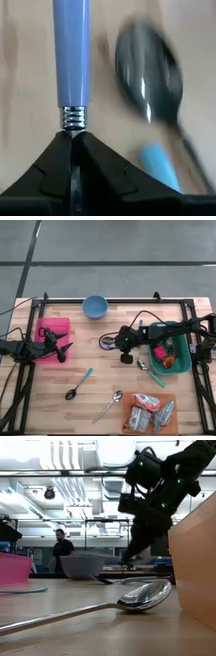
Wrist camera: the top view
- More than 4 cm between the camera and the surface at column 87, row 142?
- Yes.
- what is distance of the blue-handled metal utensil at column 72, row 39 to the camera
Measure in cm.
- ~10.2 cm.
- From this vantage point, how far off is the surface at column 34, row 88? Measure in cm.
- ~16.3 cm.
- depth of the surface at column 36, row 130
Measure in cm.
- ~15.7 cm.
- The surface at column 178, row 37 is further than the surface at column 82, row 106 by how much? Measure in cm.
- ~9.7 cm.
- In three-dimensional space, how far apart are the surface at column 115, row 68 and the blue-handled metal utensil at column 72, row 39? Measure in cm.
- ~8.2 cm.
